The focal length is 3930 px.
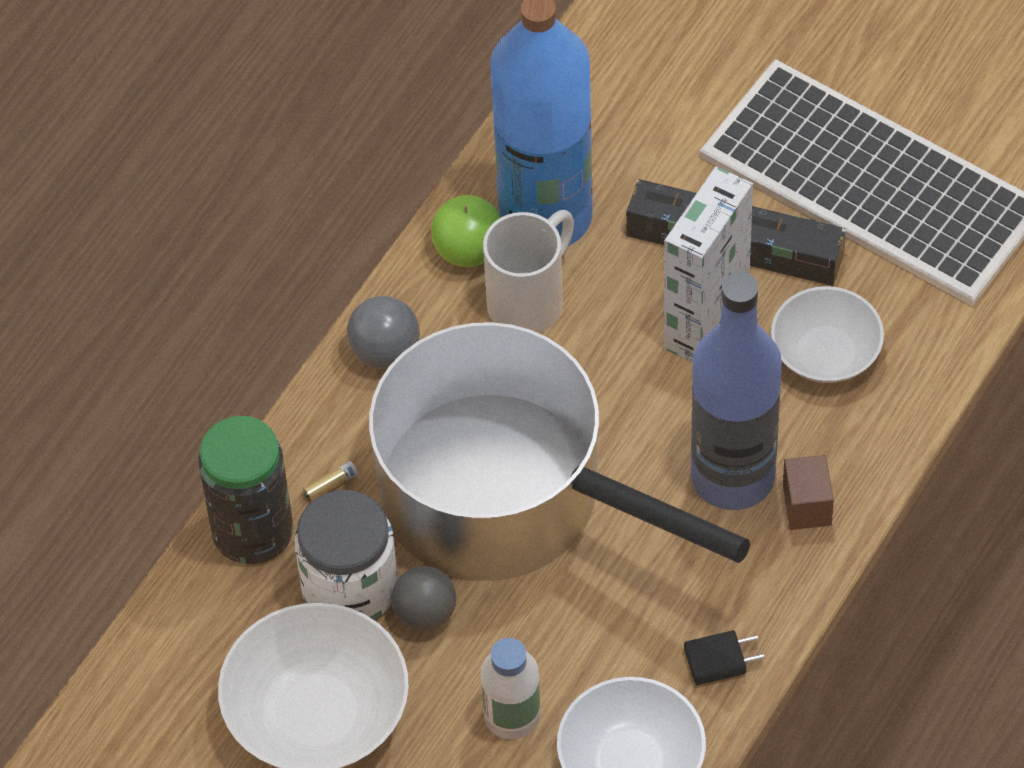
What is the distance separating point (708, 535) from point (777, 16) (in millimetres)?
677

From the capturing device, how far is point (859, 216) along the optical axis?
363.9 centimetres

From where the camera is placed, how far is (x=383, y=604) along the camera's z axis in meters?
3.430

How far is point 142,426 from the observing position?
14.931ft

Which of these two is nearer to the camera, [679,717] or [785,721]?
[679,717]

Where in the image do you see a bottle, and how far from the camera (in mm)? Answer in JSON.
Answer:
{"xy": [735, 403], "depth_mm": 3343}

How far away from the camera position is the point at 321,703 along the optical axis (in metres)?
3.398

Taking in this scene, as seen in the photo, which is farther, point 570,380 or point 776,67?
point 776,67

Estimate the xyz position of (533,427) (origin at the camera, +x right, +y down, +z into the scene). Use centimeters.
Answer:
(1.9, 3.9, 354.2)

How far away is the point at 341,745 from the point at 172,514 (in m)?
1.149

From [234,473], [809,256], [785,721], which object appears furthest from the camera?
[785,721]

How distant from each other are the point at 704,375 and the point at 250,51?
162.4 cm

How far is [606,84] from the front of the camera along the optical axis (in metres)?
3.750

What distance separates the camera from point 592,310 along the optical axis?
361.2 cm

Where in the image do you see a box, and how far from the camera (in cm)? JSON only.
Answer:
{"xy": [769, 233], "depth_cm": 360.2}

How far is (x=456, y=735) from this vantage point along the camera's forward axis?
338.2 cm

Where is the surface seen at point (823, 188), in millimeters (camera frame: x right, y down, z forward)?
(290, -182, 3661)

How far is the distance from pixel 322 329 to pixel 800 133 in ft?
3.483

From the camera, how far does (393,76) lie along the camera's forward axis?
481.1 cm
